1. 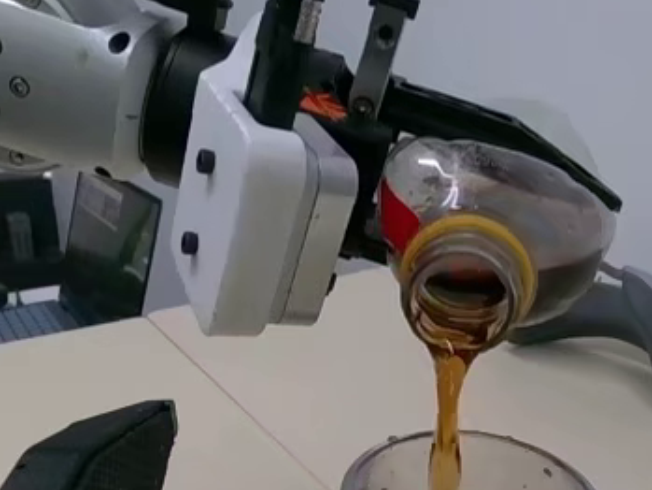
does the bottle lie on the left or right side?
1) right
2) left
1) right
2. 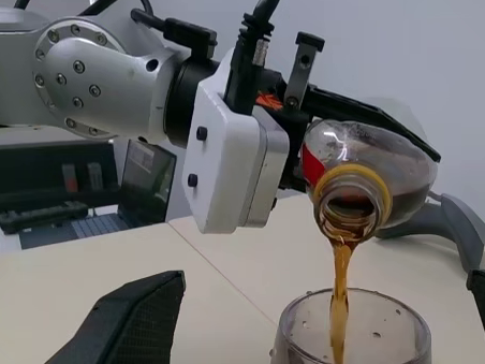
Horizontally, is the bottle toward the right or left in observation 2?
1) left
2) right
2) right
